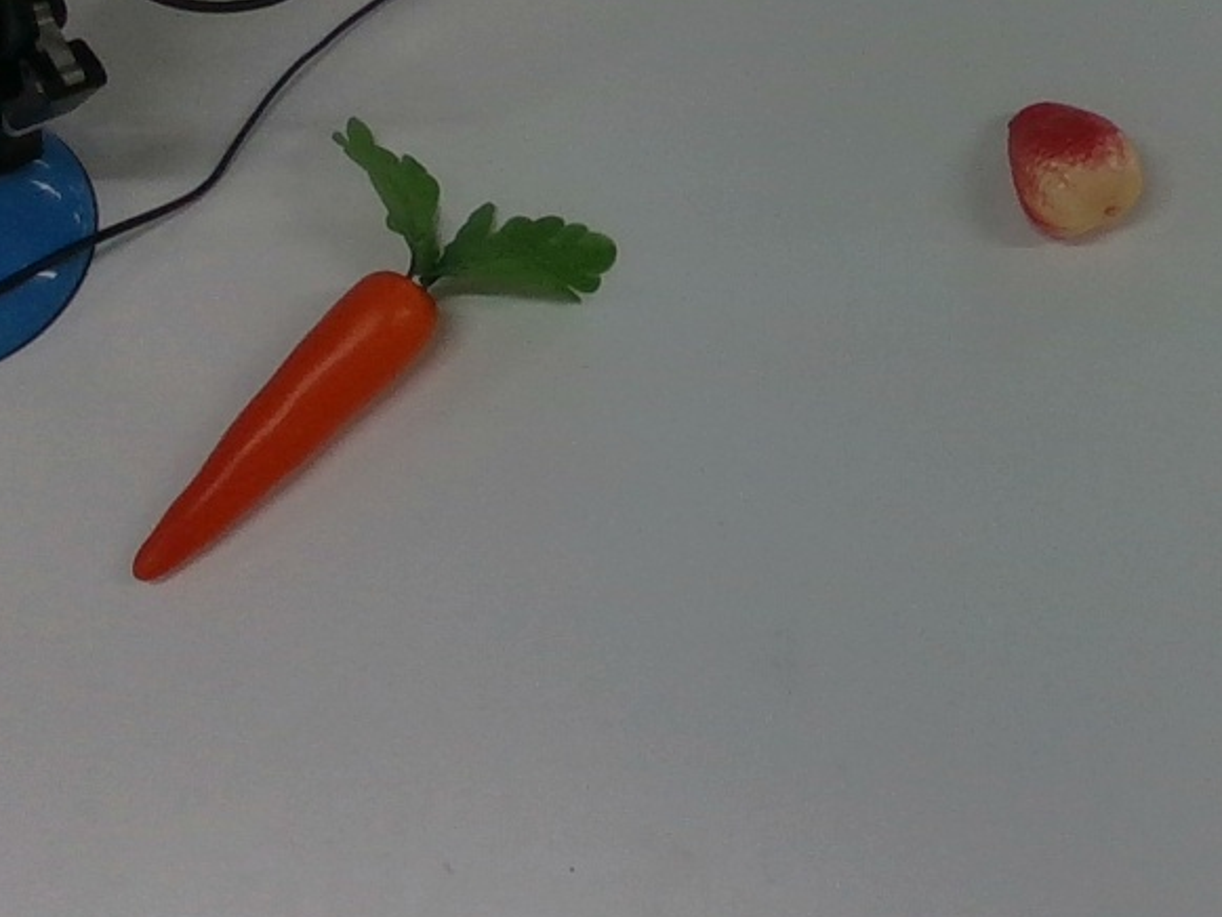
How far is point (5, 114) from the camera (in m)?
0.847
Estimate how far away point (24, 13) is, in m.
0.791
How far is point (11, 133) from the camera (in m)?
0.862
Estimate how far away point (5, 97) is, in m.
0.840
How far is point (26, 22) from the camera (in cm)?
79.3
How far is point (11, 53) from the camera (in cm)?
81.6
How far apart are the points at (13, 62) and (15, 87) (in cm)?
1.8
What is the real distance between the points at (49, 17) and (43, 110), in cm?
4.1
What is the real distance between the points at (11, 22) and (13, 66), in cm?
4.0
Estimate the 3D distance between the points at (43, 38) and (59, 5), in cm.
1.6
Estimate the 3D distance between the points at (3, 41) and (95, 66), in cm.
4.2
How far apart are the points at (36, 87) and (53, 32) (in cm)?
2.5
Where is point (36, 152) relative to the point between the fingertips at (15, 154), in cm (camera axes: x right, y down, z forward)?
1.5, -0.1, -1.1
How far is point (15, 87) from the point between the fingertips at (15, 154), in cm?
5.2
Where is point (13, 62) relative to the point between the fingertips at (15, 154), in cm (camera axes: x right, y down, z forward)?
2.3, -3.9, -5.3
